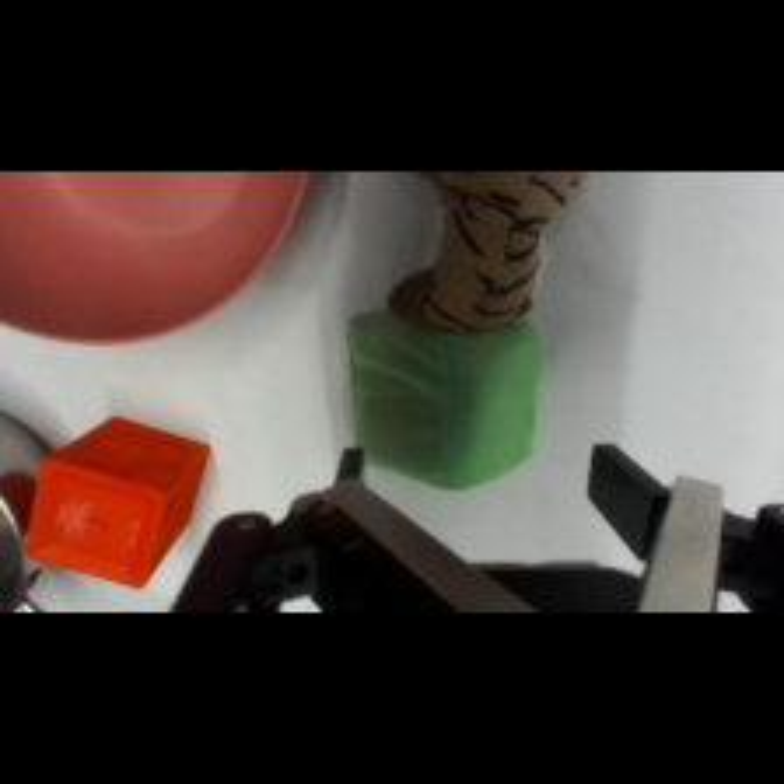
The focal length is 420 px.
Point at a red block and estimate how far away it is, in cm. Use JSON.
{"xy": [113, 505], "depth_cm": 19.4}
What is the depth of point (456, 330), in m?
0.175
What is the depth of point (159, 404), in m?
0.230
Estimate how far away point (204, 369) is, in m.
0.225
